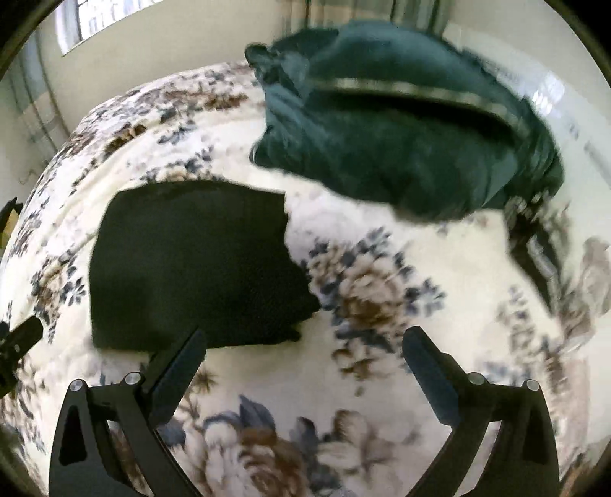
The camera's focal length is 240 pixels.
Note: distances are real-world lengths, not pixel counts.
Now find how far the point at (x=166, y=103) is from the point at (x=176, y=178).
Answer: 46.4 cm
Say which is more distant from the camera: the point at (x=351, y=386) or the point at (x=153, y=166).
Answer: The point at (x=153, y=166)
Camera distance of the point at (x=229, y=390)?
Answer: 24.2 cm
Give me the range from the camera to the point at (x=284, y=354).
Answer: 27.5 cm
